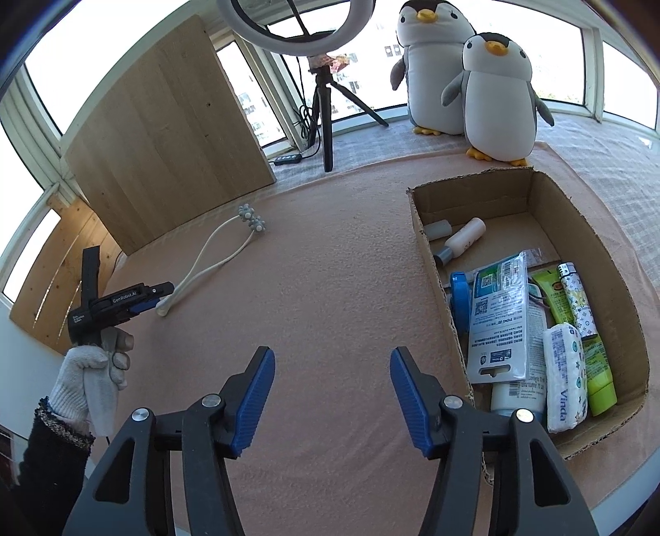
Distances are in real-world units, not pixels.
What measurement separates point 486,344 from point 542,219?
0.592 ft

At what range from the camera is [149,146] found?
382 mm

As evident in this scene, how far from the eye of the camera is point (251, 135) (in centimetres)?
39.1

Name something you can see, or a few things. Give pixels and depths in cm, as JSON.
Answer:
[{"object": "cardboard box", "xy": [487, 198], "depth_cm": 23.3}]

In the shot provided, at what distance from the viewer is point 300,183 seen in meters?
0.430

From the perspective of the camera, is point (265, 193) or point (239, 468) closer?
point (239, 468)

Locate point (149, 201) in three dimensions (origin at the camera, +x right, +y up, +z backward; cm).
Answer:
(-44.1, 20.6, -47.8)

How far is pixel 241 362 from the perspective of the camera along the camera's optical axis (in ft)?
0.870

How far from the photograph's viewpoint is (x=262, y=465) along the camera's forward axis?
0.193 metres

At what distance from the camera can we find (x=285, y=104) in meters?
0.418

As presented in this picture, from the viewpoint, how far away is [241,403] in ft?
0.246

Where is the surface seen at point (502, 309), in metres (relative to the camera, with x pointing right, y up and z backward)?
(0.134, -0.018, -0.166)

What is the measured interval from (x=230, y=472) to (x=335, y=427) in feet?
0.420

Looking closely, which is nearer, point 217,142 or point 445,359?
point 445,359

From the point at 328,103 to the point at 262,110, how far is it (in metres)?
0.206

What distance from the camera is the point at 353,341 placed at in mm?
238

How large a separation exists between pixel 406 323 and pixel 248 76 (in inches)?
22.25

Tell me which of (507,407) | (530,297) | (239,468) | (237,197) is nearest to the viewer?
(507,407)
